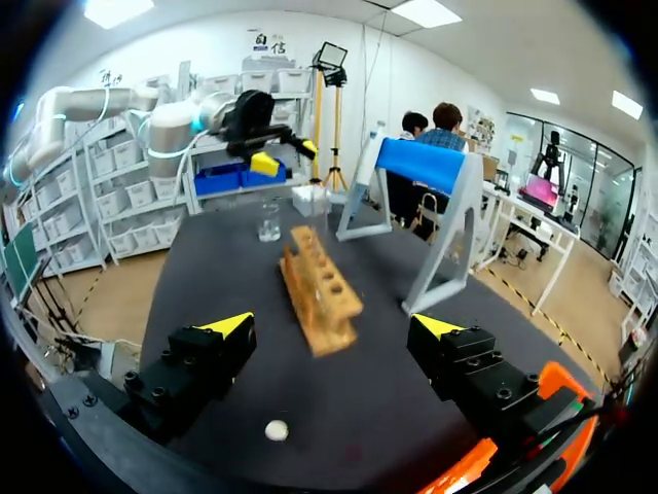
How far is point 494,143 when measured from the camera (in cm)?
370.2

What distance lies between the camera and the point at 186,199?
1626 millimetres

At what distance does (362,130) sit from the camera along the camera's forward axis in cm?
253.3

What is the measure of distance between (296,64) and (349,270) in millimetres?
2503

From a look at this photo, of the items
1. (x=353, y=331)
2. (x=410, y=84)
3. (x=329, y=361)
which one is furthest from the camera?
(x=410, y=84)

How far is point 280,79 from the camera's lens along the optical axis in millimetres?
1472

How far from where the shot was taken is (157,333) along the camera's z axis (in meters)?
0.262

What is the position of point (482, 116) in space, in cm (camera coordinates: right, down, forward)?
(314.4, -261.9, 320.3)

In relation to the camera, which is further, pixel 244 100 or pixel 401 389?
pixel 244 100

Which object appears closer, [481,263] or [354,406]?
[354,406]

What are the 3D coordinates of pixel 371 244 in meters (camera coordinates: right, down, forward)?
(0.098, 0.008, 0.551)

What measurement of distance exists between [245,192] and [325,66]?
58.56 inches

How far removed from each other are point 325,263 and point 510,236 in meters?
3.293

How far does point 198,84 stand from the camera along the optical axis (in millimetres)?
1477

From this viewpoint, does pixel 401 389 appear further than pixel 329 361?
No

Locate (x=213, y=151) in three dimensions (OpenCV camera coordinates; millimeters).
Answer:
(-1320, -982, 1980)

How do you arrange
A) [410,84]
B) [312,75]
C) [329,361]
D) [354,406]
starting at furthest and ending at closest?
[410,84] > [312,75] > [329,361] > [354,406]

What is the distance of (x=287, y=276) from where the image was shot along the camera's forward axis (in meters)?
0.415

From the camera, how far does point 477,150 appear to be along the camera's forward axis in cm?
354.6

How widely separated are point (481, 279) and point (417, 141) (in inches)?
50.72

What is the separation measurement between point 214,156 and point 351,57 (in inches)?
80.55

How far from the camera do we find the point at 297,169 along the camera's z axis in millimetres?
2422

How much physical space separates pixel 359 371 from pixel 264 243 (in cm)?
39.8
